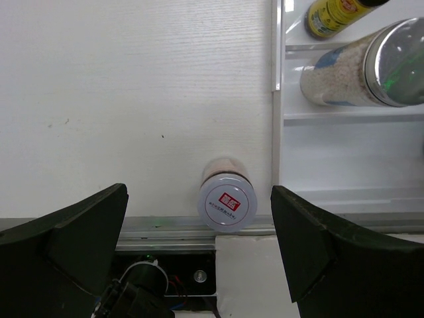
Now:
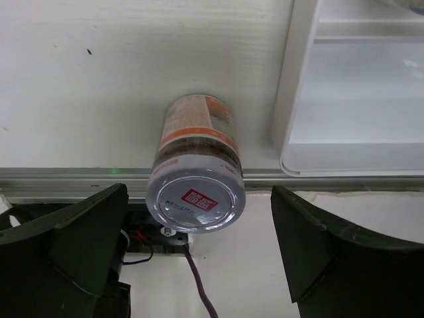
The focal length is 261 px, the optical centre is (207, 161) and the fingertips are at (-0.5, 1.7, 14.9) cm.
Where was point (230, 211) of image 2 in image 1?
[248, 211]
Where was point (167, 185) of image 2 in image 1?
[210, 190]
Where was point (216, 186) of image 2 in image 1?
[238, 190]
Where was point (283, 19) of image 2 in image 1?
[269, 115]
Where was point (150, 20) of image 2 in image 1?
[197, 119]
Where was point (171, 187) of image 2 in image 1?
[213, 192]
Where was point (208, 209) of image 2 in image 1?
[234, 209]
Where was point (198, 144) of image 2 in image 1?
[227, 171]
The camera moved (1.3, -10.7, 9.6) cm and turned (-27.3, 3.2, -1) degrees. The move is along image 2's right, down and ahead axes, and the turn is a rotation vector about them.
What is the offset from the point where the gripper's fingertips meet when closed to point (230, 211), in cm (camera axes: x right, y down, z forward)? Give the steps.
Match in image 1: (248, 211)
Lens distortion: small
Corrected for the turn = (248, 211) rotated by (27.3, -3.2, 1) degrees = (234, 85)
Shift in y = 85 - 211 = -126 px
Pixels from centre = 85 - 161 = -76 px
Depth = (focal length · move down - pixels from centre · move ahead) / shift = (261 · (-10.7) - (-76) · 9.6) / (-126) = (-2792.7 - (-729.6)) / (-126) = -2063.1 / (-126) = 16.4 cm
Right of the camera = (x - centre x) · depth / focal length = (230 - 207) · 16.4 / 261 = 1.4 cm
Down from the camera = (y - centre y) · depth / focal length = (211 - 161) · 16.4 / 261 = 3.1 cm
From the fingertips = (right, down, depth) - fingertips = (1.4, 3.1, 16.4) - (-0.5, 1.7, 14.9) = (1.9, 1.4, 1.5) cm
Would the fingertips close on that exact spot? no
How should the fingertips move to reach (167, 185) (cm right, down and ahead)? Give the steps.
Match in image 1: (210, 190)
Lens distortion: small
Corrected for the turn = (210, 190) rotated by (27.3, -3.2, 1) degrees = (195, 61)
Shift in y = 61 - 185 = -124 px
Pixels from centre = 61 - 161 = -100 px
Depth = (focal length · move down - pixels from centre · move ahead) / shift = (261 · (-10.7) - (-100) · 9.6) / (-124) = (-2792.7 - (-960)) / (-124) = -1832.7 / (-124) = 14.8 cm
Right of the camera = (x - centre x) · depth / focal length = (167 - 207) · 14.8 / 261 = -2.3 cm
Down from the camera = (y - centre y) · depth / focal length = (185 - 161) · 14.8 / 261 = 1.4 cm
From the fingertips = (right, down, depth) - fingertips = (-2.3, 1.4, 14.8) - (-0.5, 1.7, 14.9) = (-1.8, -0.3, -0.1) cm
Would the fingertips close on that exact spot? yes
